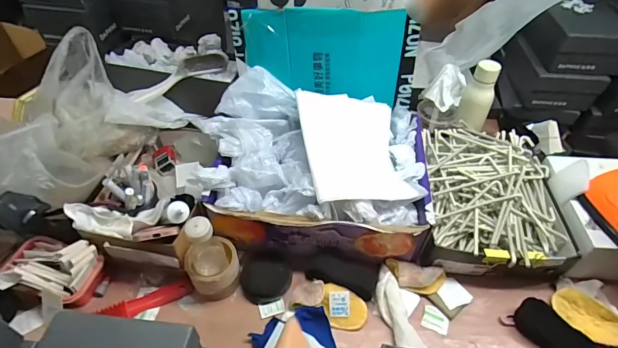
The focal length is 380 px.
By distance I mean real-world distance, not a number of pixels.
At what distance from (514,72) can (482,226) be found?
1.654 feet

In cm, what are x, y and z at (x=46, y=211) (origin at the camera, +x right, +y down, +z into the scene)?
(-46.5, 6.6, 66.8)

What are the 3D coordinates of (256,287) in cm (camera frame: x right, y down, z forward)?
(-9.6, 20.8, 69.2)

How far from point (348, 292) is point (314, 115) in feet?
1.065

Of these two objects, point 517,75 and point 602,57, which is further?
point 517,75

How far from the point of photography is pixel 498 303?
678 millimetres

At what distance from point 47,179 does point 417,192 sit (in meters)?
0.647

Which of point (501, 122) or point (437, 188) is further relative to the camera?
point (501, 122)

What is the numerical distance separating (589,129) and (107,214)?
3.642 ft

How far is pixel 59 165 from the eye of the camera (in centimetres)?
66.8

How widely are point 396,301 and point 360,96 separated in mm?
408

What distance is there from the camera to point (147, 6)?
0.952 meters

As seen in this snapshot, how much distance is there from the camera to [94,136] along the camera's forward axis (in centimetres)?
74.0

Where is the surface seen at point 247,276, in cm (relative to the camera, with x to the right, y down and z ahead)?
(-11.4, 19.0, 69.9)

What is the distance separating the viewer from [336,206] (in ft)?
2.136

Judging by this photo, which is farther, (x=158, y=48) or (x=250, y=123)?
(x=158, y=48)

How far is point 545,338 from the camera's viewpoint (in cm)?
63.5

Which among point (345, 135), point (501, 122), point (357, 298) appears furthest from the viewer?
point (501, 122)

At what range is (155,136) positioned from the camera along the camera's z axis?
32.79 inches

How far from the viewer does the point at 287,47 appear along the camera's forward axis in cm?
73.4

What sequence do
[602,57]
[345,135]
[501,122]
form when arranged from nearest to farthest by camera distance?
[345,135]
[602,57]
[501,122]

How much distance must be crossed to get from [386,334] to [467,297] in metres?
0.169

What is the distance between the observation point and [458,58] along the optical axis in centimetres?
102.6
